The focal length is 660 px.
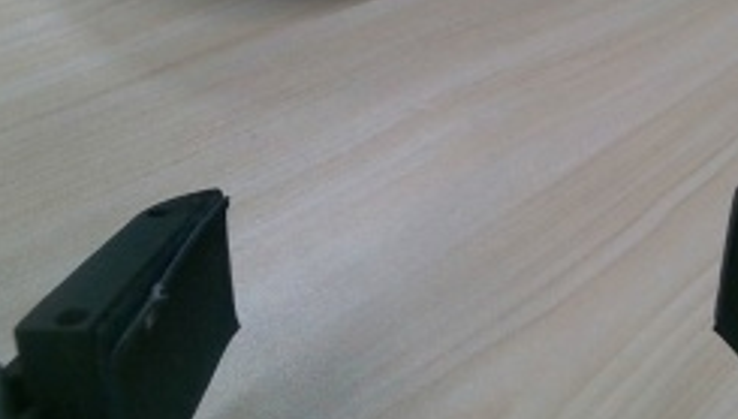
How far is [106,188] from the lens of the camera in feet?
0.53

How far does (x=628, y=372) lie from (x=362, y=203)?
0.260 ft

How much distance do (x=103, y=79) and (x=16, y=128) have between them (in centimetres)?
2.4

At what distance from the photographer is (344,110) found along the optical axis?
7.24 inches

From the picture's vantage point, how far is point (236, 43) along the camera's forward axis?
7.39 inches

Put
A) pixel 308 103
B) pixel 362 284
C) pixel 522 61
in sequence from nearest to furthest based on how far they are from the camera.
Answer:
pixel 362 284 → pixel 308 103 → pixel 522 61

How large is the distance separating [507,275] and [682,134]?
8.5 cm

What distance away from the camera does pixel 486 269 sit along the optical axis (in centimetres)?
16.8

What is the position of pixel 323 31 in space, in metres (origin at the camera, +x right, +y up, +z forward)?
(-0.013, 0.053, 0.196)

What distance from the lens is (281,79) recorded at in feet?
0.61

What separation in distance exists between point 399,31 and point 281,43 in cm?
3.7

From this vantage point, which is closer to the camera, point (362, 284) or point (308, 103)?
point (362, 284)

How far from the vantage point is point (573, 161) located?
0.19 metres

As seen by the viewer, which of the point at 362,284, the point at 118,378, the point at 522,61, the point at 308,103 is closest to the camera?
the point at 118,378

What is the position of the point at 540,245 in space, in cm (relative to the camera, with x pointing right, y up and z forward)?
(4.6, -1.0, 17.4)

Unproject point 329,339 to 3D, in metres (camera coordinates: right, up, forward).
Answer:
(-0.009, -0.030, 0.152)

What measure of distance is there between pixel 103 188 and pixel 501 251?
0.10 meters

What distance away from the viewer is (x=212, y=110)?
17.6 centimetres

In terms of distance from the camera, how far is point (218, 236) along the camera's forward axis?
9.3 cm

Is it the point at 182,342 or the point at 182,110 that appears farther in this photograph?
the point at 182,110

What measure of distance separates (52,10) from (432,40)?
4.25 inches

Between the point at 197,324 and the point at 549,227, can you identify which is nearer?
the point at 197,324

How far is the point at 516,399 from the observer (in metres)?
0.15
